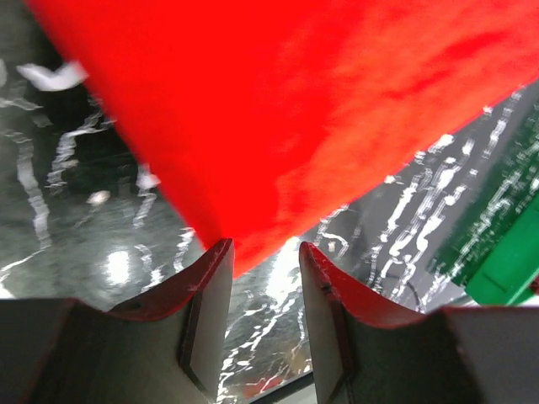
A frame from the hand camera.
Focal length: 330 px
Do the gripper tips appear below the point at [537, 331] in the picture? No.
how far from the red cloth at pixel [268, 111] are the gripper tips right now Approximately 60 mm.
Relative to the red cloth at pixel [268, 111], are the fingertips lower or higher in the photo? Lower.
